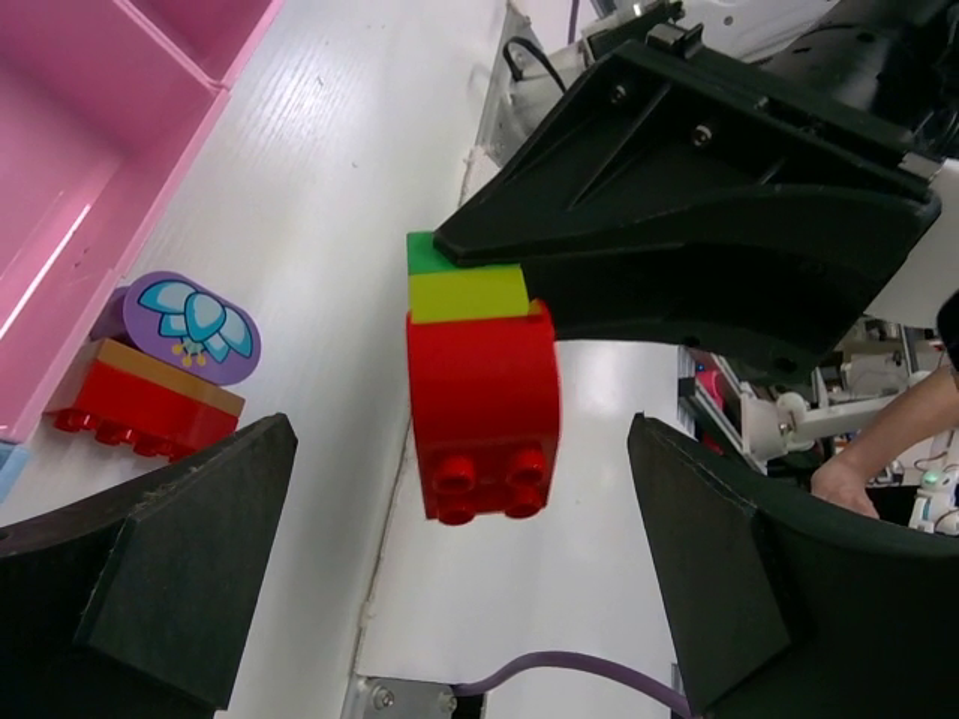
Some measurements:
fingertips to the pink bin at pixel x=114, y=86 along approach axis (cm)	15.4
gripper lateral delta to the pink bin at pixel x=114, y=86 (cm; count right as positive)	-14.1
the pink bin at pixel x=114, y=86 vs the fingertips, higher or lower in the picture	higher
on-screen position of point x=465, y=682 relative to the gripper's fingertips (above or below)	below
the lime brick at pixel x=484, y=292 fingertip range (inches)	1.5
